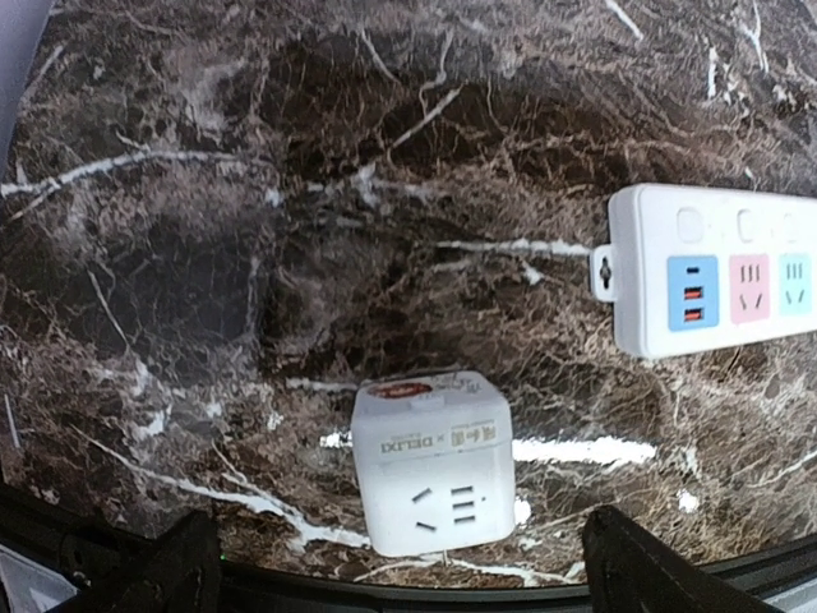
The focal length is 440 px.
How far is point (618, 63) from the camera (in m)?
0.191
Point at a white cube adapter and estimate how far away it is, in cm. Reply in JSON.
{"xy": [435, 464], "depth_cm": 14.2}
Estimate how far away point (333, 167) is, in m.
0.191
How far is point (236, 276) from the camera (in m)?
0.193
